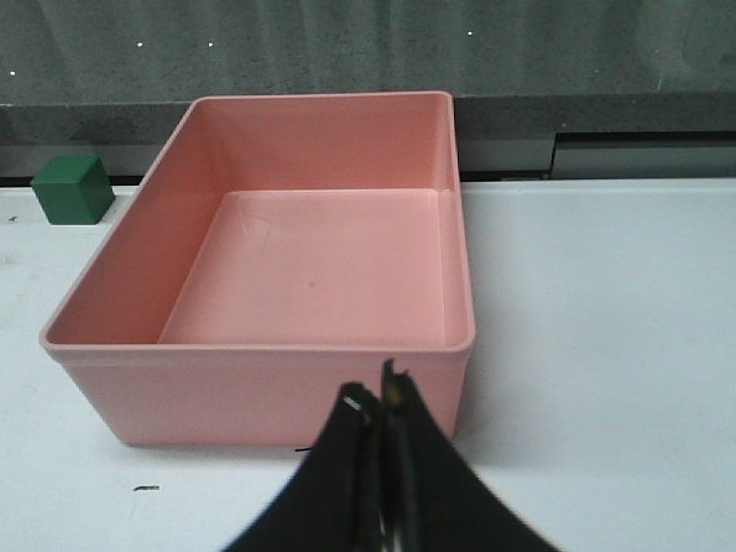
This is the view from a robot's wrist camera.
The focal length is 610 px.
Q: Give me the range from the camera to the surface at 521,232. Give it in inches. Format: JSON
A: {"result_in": 21.9}
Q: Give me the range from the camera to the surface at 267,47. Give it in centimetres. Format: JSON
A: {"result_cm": 68.4}
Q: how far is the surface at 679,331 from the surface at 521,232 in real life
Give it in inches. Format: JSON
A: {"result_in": 6.2}
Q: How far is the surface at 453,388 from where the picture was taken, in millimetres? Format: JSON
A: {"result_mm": 342}
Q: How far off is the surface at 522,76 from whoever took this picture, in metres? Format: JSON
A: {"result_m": 0.588}
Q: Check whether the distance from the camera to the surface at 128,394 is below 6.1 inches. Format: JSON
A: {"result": false}
